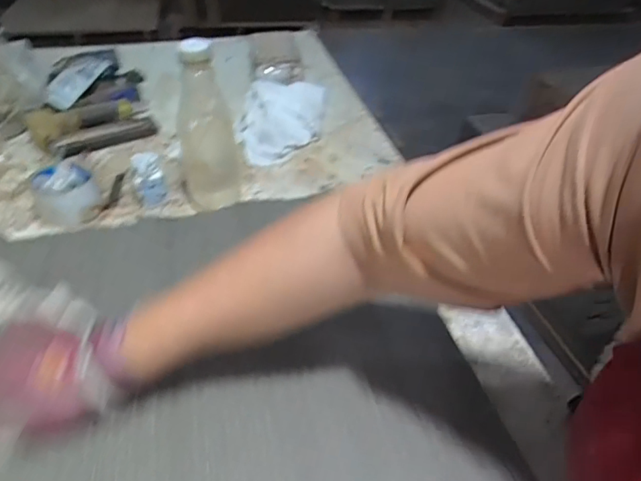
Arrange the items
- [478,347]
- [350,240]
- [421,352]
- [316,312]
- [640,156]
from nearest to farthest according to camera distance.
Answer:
1. [640,156]
2. [350,240]
3. [316,312]
4. [421,352]
5. [478,347]

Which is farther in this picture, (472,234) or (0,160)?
(0,160)

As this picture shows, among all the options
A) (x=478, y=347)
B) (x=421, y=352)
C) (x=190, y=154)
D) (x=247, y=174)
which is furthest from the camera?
(x=247, y=174)

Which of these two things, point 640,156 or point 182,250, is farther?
point 182,250

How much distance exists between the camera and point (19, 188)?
2.484ft

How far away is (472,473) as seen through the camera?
1.118ft

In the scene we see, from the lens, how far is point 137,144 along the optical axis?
2.777 feet

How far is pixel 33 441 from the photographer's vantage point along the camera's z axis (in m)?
0.344

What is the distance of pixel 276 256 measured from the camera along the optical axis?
0.333 m

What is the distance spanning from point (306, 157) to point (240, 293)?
526mm

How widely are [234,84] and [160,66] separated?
0.632 ft

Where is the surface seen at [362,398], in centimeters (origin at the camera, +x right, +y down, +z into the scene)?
(3.3, 12.4, 39.2)

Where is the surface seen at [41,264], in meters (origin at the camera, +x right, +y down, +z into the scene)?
(-0.315, 0.027, 0.560)

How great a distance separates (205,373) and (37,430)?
120 mm

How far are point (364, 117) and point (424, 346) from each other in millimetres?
608

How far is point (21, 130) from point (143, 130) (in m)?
0.233

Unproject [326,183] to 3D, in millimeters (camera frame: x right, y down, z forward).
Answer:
(9, -89, 776)

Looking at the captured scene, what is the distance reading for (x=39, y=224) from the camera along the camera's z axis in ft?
2.257

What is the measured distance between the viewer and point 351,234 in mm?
314

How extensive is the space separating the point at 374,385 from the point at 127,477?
0.624 feet

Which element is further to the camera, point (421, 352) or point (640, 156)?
point (421, 352)

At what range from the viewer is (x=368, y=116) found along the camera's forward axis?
0.949 meters

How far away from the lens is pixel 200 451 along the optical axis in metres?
0.351
